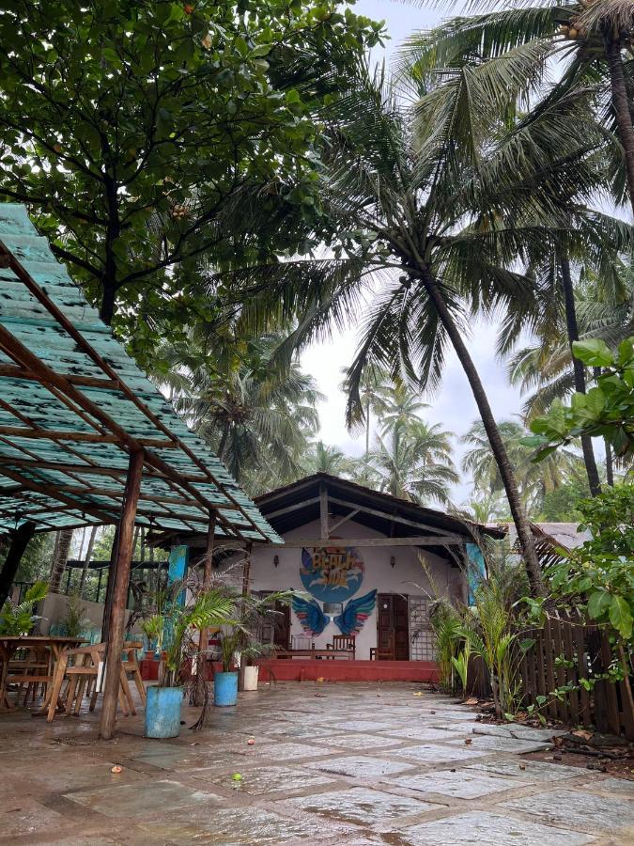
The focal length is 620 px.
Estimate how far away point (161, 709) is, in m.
4.863
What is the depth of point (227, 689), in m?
7.242
